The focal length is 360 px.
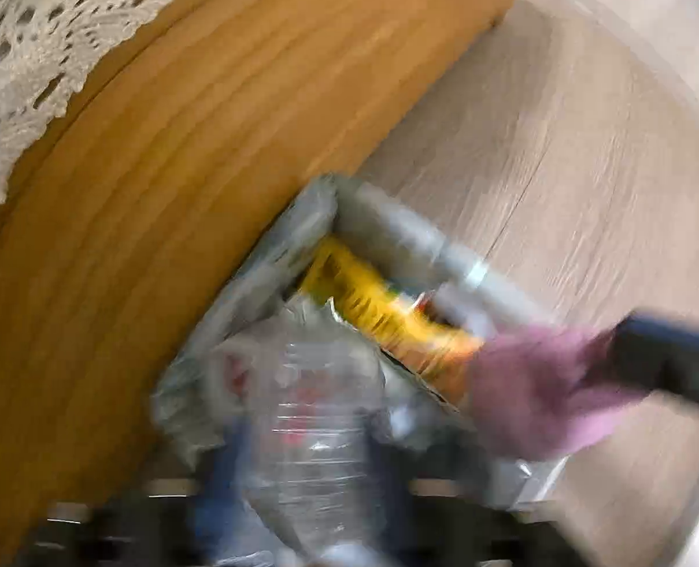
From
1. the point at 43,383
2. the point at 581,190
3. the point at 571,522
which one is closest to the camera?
the point at 43,383

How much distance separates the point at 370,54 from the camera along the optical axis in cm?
20.6

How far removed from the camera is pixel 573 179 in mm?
505

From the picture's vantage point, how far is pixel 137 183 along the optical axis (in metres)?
0.108

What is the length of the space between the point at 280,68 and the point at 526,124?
0.541 meters

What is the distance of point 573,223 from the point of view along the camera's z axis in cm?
48.5

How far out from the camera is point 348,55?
0.595 feet

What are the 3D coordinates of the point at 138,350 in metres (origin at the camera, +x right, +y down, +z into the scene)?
(-0.124, 0.037, 0.183)

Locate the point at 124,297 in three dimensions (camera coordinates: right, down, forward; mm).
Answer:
(-102, 4, 140)

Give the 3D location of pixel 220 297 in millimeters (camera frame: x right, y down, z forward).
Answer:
(-89, 9, 236)

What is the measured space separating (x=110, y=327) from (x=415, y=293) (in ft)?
0.734

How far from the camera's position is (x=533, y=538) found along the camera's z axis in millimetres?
64

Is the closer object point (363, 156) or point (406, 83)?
point (406, 83)

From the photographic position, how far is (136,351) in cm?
18.0

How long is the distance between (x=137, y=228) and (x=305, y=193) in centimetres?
14.7

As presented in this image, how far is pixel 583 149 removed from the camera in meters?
0.524

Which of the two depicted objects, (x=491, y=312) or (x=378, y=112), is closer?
(x=491, y=312)

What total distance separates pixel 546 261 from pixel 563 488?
13.32 inches

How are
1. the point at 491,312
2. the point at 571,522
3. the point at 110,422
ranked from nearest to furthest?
the point at 110,422, the point at 491,312, the point at 571,522

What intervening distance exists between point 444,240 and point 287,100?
5.58 inches

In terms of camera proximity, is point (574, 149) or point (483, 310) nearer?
point (483, 310)

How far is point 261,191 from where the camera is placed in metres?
0.212

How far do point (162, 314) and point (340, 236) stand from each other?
0.158 m
